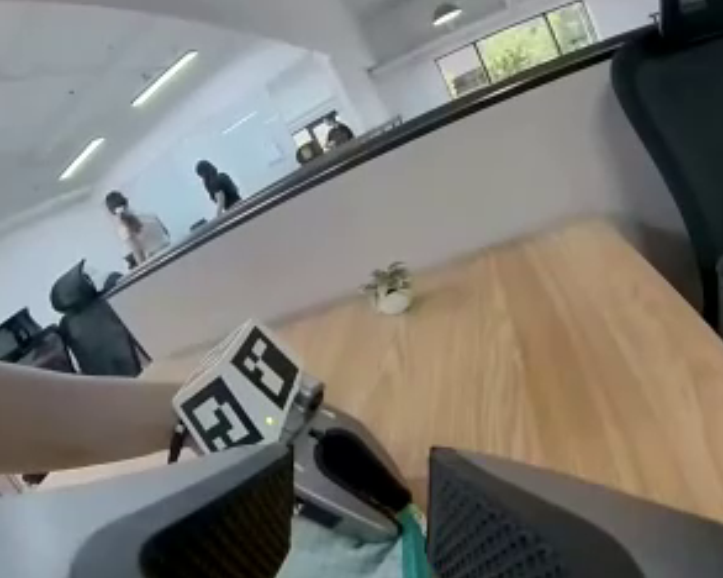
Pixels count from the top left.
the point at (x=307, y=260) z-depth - 79.2 cm
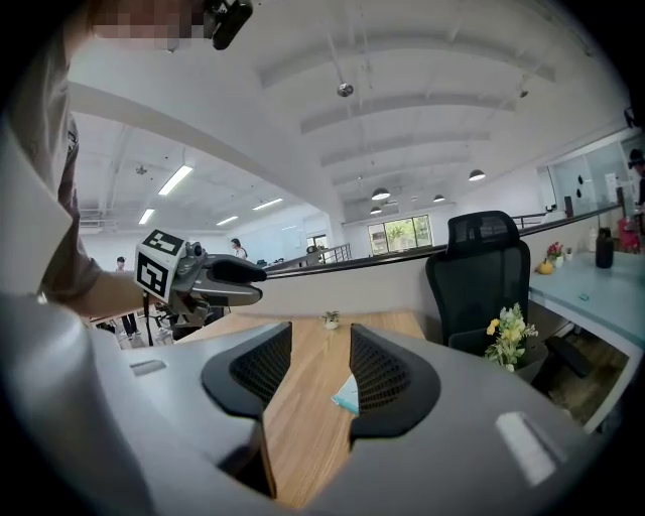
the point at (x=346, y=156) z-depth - 406.4 cm
